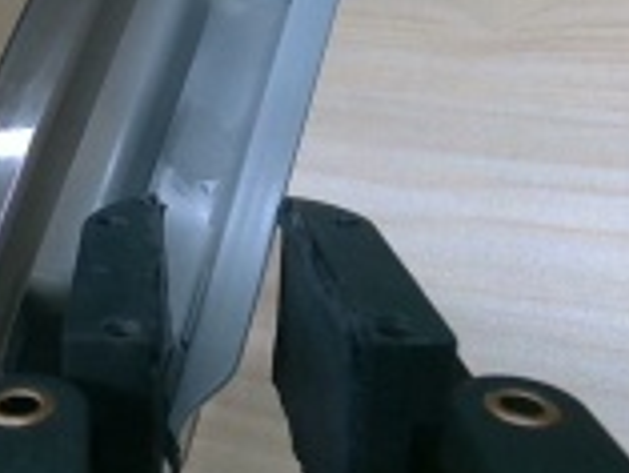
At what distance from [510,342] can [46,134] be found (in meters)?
0.14

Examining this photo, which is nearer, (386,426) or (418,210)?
(386,426)

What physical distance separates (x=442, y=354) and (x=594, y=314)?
0.464 ft

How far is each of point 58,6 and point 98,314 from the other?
0.161 ft

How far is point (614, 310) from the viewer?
0.21m

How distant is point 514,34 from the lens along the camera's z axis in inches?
9.86

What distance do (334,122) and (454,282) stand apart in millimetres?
58

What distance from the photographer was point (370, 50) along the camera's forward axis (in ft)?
0.84

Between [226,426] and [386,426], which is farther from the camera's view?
[226,426]

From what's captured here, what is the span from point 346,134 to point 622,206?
0.07m

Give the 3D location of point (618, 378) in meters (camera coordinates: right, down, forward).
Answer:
(0.063, 0.030, 0.201)

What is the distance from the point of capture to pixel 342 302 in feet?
0.27

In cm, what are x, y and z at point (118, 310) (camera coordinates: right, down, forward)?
(-1.8, 0.7, 7.7)

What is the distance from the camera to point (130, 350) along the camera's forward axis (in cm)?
7.3

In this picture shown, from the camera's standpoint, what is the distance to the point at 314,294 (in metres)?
0.09

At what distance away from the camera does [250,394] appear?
212mm

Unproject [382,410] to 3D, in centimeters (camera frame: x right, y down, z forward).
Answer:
(0.5, 1.5, 7.8)

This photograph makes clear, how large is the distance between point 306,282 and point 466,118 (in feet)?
0.52

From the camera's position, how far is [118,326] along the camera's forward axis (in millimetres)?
75

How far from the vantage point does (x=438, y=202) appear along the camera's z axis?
0.752ft
